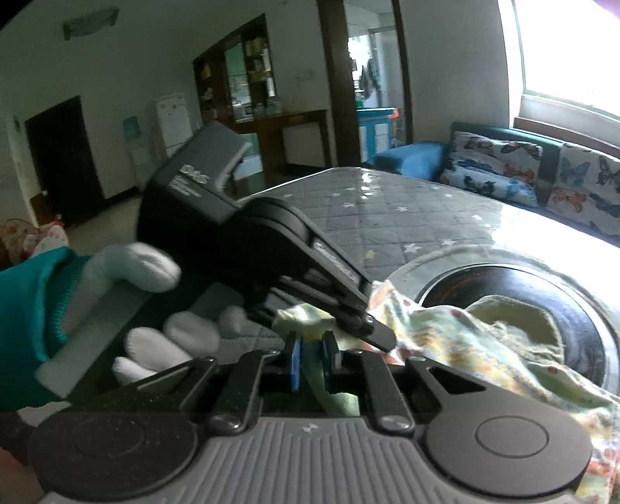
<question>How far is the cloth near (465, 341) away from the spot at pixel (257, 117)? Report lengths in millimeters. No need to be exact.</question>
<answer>Estimated: 3223 millimetres.</answer>
